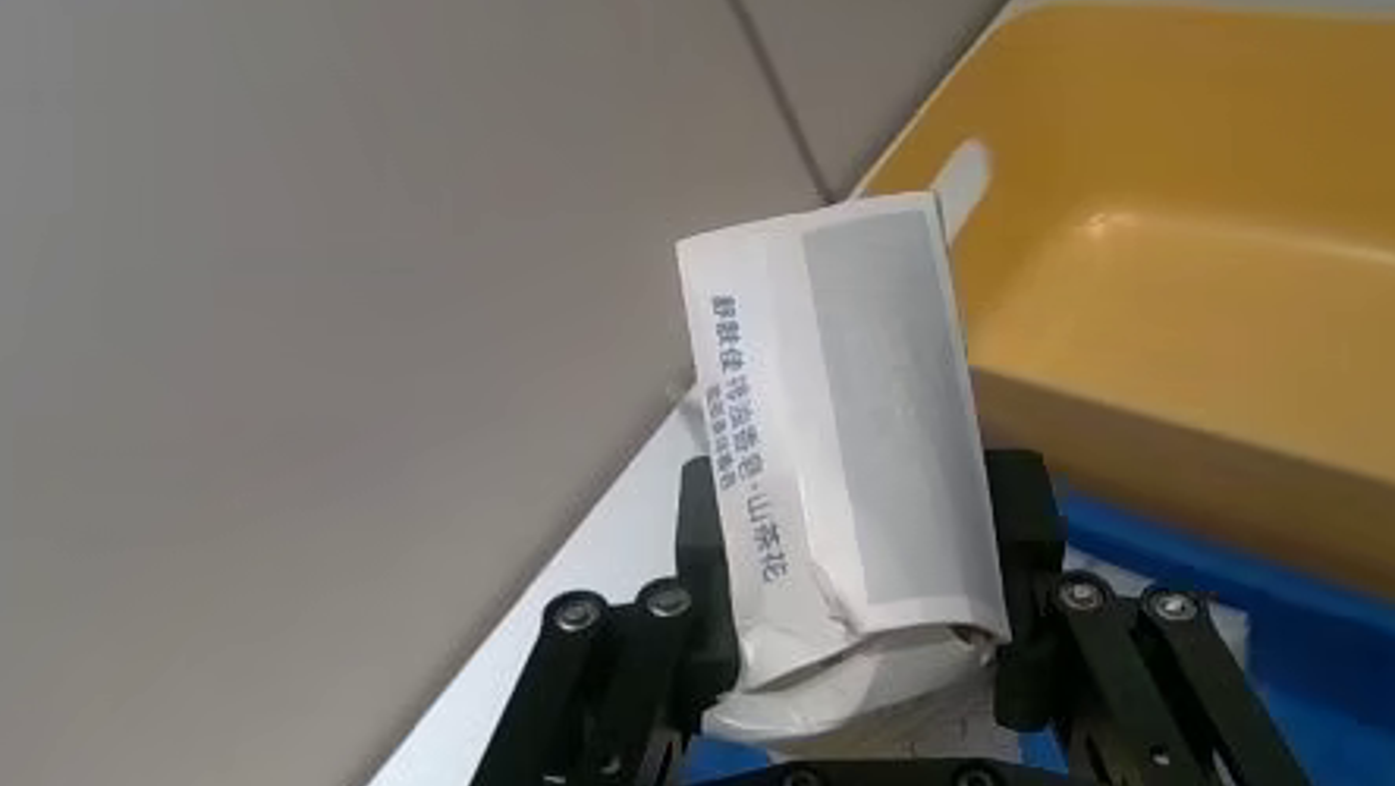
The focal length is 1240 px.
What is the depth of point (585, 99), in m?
0.543
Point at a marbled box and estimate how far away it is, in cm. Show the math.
Location: (834, 400)
Endpoints: (793, 215), (863, 719)
Size in pixels = √((863 − 793)² + (719 − 215)²) = 509 px
Real size ≈ 6.4 cm
Depth = focal length × real size / size in pixels = 1240 × 6.4 / 509 = 15.6 cm
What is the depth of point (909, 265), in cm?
16.1
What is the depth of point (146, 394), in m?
0.400
